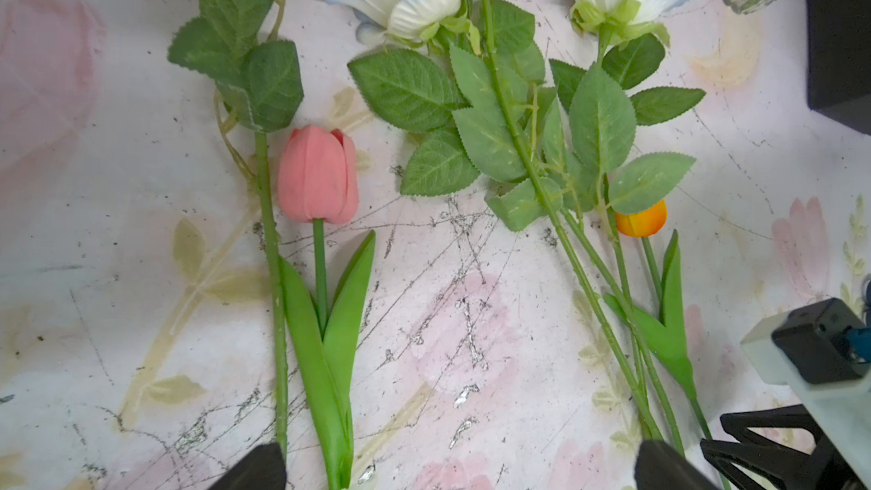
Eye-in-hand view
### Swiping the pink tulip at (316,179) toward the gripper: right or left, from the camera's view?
right

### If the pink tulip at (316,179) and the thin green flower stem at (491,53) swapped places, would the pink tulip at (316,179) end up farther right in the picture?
yes

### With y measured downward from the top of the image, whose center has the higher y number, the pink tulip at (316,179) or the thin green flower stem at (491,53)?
the pink tulip

